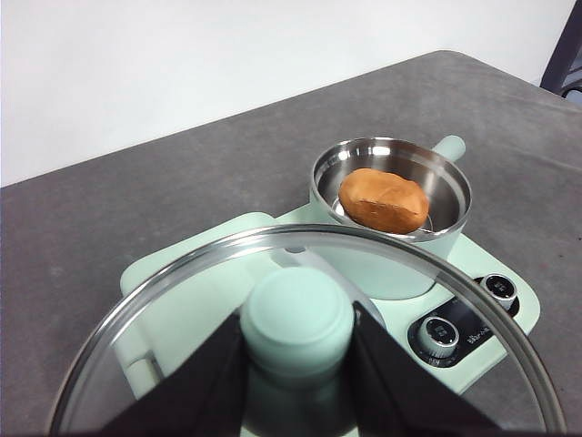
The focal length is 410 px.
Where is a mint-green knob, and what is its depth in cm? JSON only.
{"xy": [297, 313], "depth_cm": 10.7}
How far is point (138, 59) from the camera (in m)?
0.60
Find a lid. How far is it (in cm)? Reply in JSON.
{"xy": [456, 331], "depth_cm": 36.3}
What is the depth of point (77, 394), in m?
0.14
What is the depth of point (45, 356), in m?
0.41
